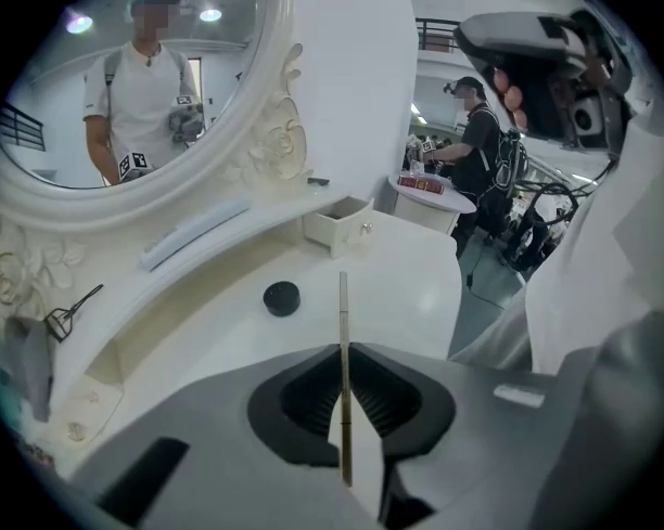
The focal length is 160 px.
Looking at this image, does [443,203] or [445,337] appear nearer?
[445,337]

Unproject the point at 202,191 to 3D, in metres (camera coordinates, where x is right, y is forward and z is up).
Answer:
(-0.211, 0.216, 0.119)

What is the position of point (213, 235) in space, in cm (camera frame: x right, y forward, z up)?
(-16.2, 19.6, 4.0)

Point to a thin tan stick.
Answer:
(343, 307)

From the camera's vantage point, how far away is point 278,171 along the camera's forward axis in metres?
0.32

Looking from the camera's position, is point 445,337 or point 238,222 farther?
point 238,222

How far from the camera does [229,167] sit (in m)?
0.24

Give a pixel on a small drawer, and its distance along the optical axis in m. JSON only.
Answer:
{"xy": [339, 225], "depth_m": 0.275}

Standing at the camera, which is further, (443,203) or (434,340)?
(443,203)

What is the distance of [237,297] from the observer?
235 mm

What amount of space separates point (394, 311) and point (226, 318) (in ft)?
0.79

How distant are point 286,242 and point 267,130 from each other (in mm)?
232

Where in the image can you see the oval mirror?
[130, 89]

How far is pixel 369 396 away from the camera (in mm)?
80

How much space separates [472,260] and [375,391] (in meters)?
2.16

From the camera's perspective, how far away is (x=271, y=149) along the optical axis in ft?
0.91

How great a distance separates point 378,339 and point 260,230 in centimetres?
21.8

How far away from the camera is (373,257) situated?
1.047 ft

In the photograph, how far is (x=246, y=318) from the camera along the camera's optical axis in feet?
0.69

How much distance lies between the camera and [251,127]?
8.92 inches

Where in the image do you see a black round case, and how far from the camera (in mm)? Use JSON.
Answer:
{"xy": [280, 297], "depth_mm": 216}
